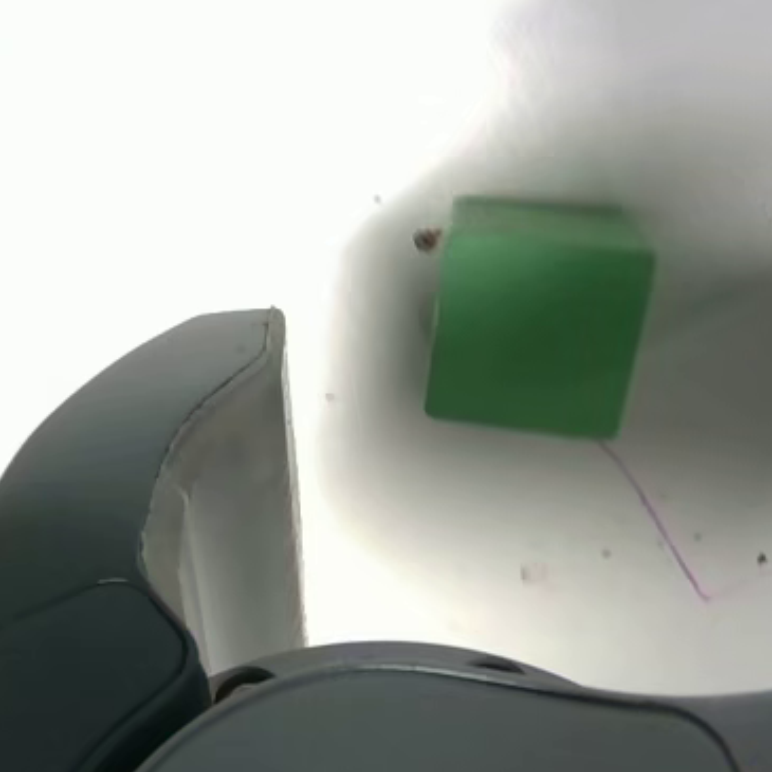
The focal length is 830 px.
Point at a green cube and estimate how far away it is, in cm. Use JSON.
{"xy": [544, 286], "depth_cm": 16.3}
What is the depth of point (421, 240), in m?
0.199
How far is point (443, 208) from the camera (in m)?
0.195
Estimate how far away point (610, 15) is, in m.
0.171
